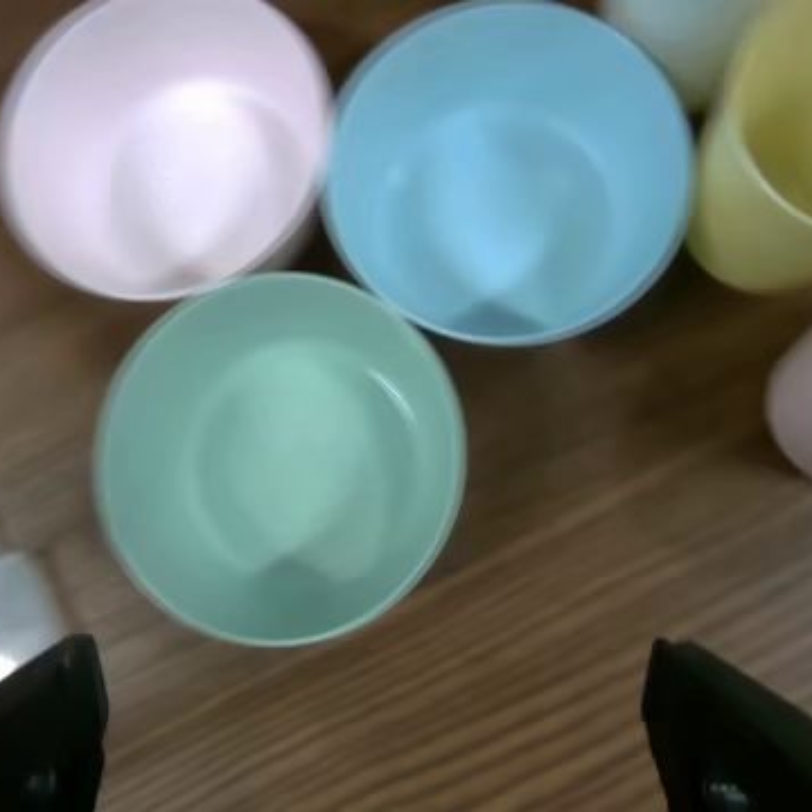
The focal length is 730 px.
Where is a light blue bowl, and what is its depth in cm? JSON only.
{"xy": [506, 195], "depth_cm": 28.7}
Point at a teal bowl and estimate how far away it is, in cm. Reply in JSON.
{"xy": [280, 461], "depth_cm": 28.2}
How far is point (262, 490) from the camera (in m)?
0.280
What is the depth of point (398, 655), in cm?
26.6
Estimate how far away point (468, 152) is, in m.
0.291
